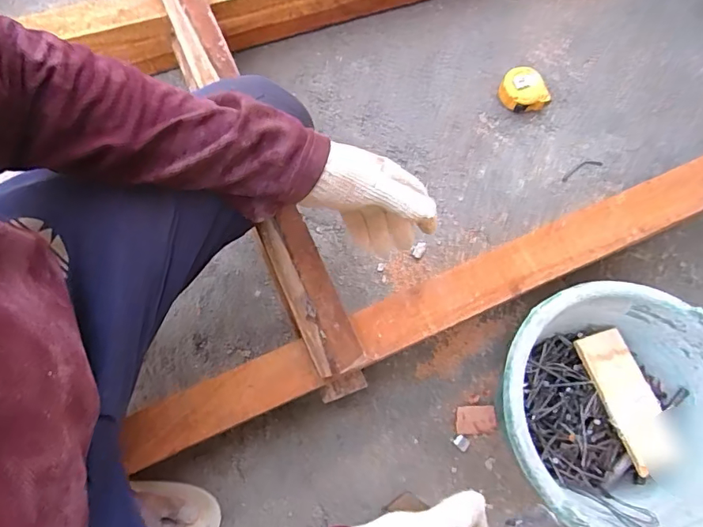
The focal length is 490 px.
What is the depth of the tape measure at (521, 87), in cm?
78.0
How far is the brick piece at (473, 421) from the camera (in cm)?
64.5
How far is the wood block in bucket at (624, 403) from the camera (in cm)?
55.3
